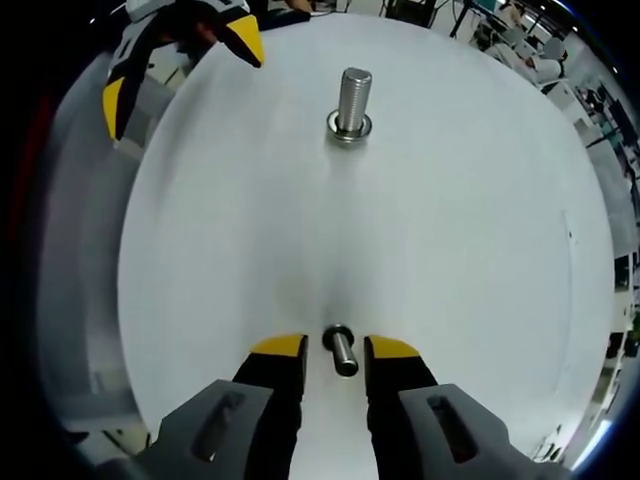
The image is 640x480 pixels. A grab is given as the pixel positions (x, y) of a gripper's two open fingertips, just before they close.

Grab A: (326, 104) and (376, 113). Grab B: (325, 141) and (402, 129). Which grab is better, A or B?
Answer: A

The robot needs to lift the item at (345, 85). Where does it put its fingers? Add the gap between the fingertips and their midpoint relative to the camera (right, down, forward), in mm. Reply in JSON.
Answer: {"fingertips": [[313, 101], [390, 113]], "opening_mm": 56, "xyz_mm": [18, -100, 128]}

